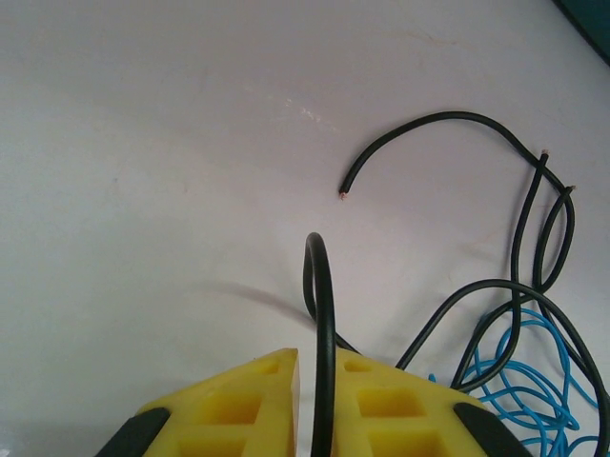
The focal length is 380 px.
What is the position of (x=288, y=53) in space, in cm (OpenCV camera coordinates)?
(-0.6, -6.2, 13.2)

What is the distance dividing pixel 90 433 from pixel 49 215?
61 millimetres

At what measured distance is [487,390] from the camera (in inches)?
6.16

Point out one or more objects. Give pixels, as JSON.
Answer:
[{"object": "black cable", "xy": [324, 286]}]

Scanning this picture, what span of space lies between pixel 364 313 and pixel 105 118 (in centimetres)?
10.6

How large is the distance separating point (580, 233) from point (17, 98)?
0.792 ft

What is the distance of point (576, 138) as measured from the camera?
195 millimetres

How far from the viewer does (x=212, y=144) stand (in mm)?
120

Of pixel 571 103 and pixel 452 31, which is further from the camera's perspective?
pixel 571 103

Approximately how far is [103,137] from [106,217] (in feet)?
0.076

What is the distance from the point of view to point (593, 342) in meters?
0.191

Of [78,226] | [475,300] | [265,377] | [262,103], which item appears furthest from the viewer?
[475,300]

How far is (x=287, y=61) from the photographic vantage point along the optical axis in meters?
0.132

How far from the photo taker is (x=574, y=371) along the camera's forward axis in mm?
184

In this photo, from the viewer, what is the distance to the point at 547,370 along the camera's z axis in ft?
0.578

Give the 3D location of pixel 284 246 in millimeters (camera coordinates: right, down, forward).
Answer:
(-7, 6, 127)

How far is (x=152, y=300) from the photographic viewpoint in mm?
110

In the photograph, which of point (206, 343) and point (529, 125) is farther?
point (529, 125)
